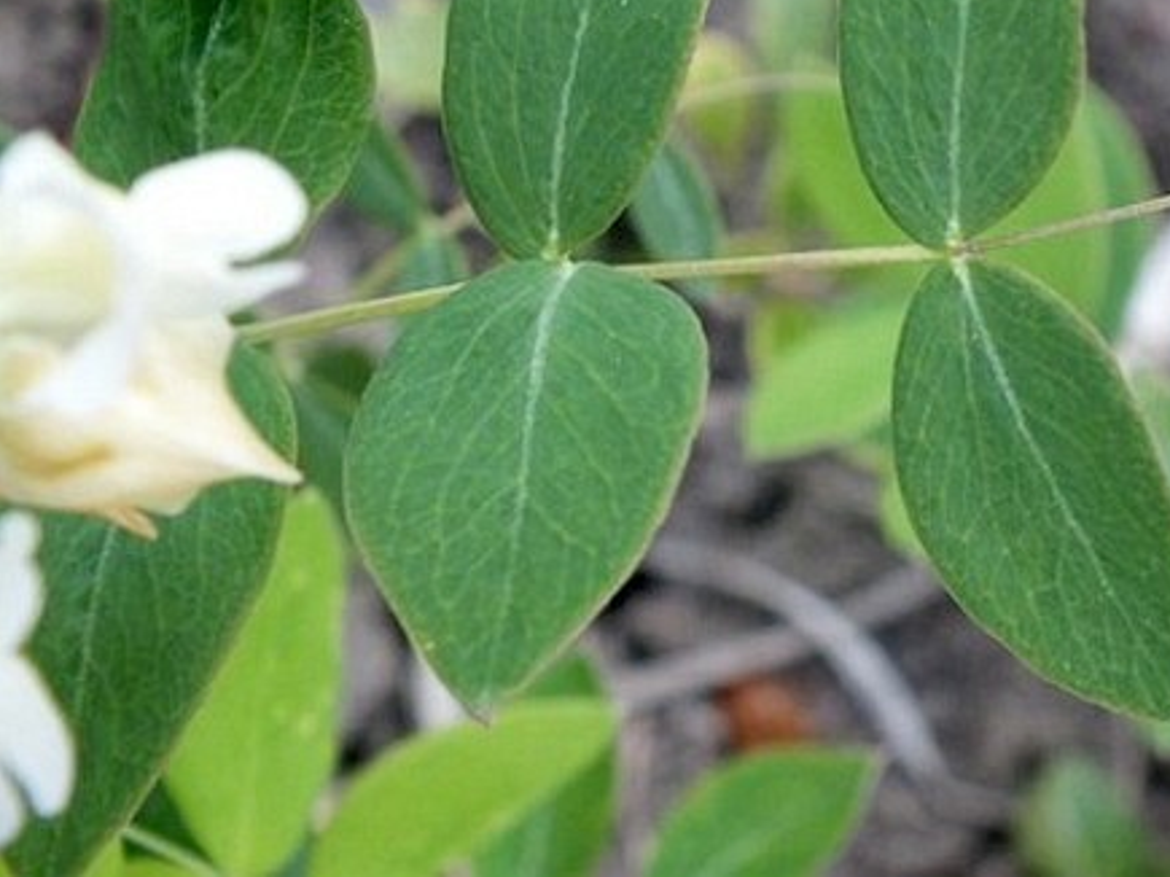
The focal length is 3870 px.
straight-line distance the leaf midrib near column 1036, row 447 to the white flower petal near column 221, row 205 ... 2.6 inches
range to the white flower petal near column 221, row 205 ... 9.1 inches
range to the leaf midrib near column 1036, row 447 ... 10.6 inches
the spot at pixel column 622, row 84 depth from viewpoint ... 10.8 inches
